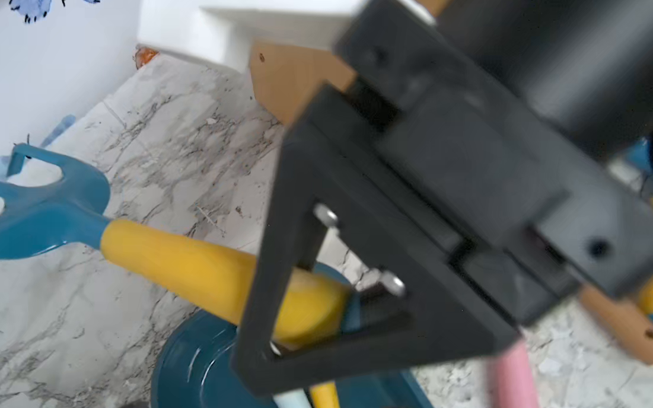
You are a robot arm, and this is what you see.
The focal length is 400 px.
Input: I wonder if pixel (42,137) is further away from the camera than pixel (572,195). (Y/N)
Output: Y.
Input: Pixel (582,46) is less than 0.2m from camera, true? (Y/N)
Output: Y.
Input: Depth to pixel (614,143), please. (in metres)
Output: Roughly 0.090m.
